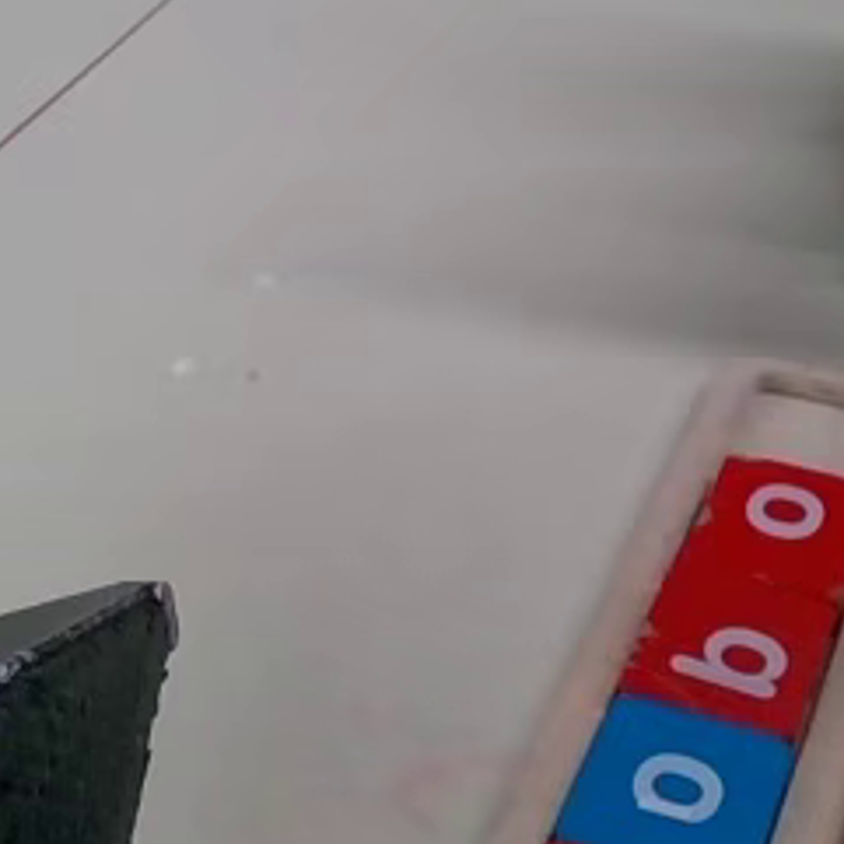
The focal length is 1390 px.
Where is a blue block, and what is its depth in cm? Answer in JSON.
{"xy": [681, 789], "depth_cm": 21.8}
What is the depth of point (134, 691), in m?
0.093
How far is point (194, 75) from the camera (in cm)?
39.0
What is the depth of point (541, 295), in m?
0.313
